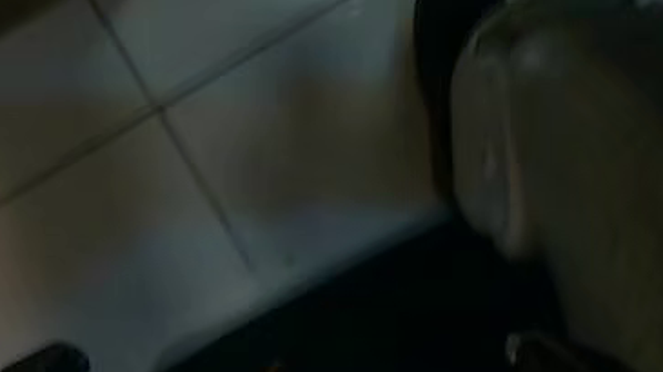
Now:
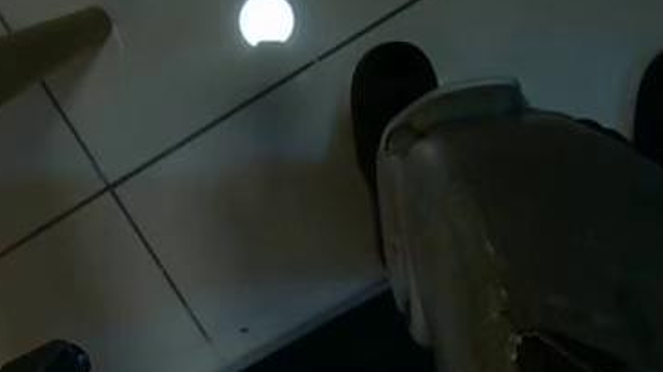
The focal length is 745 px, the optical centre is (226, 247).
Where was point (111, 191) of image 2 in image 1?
[160, 114]
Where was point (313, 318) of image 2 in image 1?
[361, 250]
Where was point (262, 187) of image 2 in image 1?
[314, 113]
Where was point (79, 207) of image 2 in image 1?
[124, 131]
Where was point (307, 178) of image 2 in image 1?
[361, 105]
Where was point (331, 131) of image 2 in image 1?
[388, 55]
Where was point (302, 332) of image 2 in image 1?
[349, 265]
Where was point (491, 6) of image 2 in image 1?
out of view
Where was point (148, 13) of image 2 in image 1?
out of view
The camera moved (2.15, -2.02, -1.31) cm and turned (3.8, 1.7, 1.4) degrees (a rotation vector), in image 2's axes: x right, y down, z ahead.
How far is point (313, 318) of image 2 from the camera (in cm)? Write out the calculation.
In image 1: (361, 250)
Lens distortion: small
Corrected for the turn = (361, 250) rotated by (-3.8, -1.7, -1.4) degrees = (339, 296)
Parallax in x = 339 - 313 = 26 px
Pixels from centre = 339 - 226 = 113 px
Depth = (focal length * move right - pixels from centre * move ahead) / parallax = (745 * 2.15 - 113 * (-1.31)) / 26 = (1601.75 - (-148.03)) / 26 = 1749.78 / 26 = 67.3 cm
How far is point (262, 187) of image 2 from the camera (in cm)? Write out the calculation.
In image 1: (314, 113)
Lens distortion: small
Corrected for the turn = (314, 113) rotated by (-3.8, -1.7, -1.4) degrees = (288, 162)
Parallax in x = 288 - 262 = 26 px
Pixels from centre = 288 - 226 = 62 px
Depth = (focal length * move right - pixels from centre * move ahead) / parallax = (745 * 2.15 - 62 * (-1.31)) / 26 = (1601.75 - (-81.22)) / 26 = 1682.97 / 26 = 64.7 cm
